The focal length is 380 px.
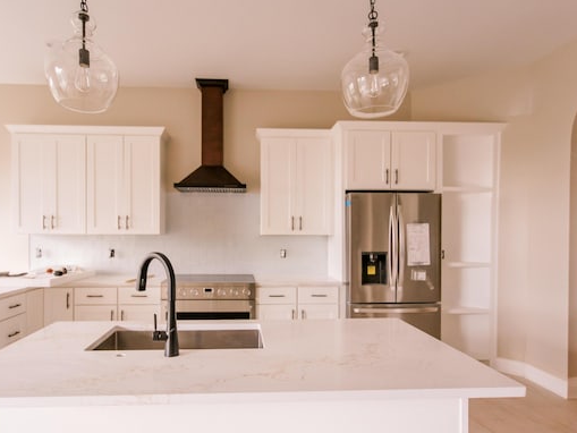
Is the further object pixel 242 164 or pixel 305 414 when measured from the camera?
pixel 242 164

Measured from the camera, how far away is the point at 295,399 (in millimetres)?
1084

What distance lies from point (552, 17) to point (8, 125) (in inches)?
182

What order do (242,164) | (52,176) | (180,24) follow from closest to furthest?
(180,24) → (52,176) → (242,164)

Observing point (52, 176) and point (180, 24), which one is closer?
point (180, 24)

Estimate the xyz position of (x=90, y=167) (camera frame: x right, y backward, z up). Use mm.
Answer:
(-1898, -3479, 471)

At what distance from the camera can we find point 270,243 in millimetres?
4058

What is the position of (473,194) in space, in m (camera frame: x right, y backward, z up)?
(1.84, -3.93, 0.22)

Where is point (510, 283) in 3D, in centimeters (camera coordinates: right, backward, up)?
(211, -375, -65)

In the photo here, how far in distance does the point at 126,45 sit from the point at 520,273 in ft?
13.3

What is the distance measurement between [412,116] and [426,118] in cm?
17

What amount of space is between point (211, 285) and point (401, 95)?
2316 mm

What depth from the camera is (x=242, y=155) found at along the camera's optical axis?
4.06 meters

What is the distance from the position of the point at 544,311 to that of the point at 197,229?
3.31 metres

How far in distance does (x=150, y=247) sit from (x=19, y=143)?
156cm

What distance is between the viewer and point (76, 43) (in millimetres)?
1434

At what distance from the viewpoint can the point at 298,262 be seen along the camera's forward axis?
161 inches

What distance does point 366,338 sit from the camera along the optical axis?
1.65 metres

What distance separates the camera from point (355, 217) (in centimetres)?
340

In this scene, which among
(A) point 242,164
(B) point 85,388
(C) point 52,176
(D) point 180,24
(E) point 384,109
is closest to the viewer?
(B) point 85,388

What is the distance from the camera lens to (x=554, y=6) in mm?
2729

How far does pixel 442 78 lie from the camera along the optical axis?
13.1 ft

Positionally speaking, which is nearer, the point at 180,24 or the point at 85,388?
the point at 85,388
